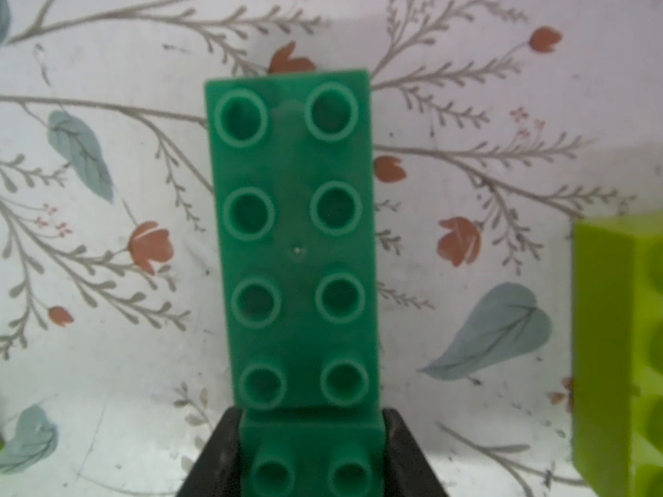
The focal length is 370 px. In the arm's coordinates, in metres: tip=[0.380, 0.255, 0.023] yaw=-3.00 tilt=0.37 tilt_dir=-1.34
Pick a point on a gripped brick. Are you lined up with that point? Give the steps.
Gripped brick: at (312, 474)
Spot straight below the gripper: (315, 432)
Offset right in the image ≈ 0.000 m
Offset up in the image ≈ 0.003 m
Image right, in the arm's axes = (cos(yaw), sin(yaw)) = (cos(-3.00), sin(-3.00)) = (-0.990, -0.141)
Image up, in the arm's axes = (-sin(yaw), cos(yaw)) = (0.141, -0.990)
Move = offset right × image right + offset up × image up = 0.000 × (-0.990, -0.141) + 0.003 × (0.141, -0.990) = (0.000, -0.003) m
Goal = tip + move = (0.380, 0.255) + (0.000, -0.003) = (0.380, 0.252) m
Length of the move = √(0.000² + (-0.003)²) = 0.003 m
Lined up (within 0.02 m)? 0.003 < 0.02, so yes
